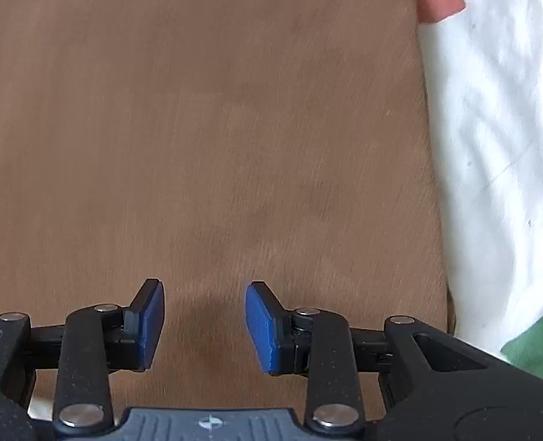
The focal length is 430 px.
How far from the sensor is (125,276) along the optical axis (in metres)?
0.21

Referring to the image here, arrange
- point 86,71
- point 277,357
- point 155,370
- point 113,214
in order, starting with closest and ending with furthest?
1. point 277,357
2. point 155,370
3. point 113,214
4. point 86,71

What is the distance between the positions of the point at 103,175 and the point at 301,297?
0.13 metres

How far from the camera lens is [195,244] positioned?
21.6 cm

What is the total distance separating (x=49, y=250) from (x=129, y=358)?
0.15 m

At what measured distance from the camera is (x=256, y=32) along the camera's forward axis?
0.825 feet

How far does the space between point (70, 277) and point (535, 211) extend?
259 millimetres

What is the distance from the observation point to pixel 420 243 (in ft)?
0.69

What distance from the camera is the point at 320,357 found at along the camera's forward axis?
8.1 cm

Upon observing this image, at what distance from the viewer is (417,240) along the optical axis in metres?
0.21

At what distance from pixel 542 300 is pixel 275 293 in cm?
14.5

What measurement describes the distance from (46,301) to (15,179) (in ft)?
0.27

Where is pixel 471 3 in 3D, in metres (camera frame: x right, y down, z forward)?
(0.151, -0.153, 0.263)

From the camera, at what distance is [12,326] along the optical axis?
0.08 metres

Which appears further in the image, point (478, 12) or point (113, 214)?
point (478, 12)

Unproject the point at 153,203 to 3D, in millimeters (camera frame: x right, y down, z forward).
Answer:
(-62, -9, 223)

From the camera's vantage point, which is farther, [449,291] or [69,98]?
[69,98]

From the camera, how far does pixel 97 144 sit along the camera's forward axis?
0.771ft

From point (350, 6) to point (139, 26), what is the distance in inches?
5.55

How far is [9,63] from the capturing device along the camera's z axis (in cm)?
26.0

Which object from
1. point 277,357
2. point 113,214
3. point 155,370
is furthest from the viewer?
point 113,214

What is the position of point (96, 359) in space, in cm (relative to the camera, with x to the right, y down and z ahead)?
(-3.1, 2.6, 7.2)

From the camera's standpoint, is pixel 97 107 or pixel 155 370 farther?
pixel 97 107
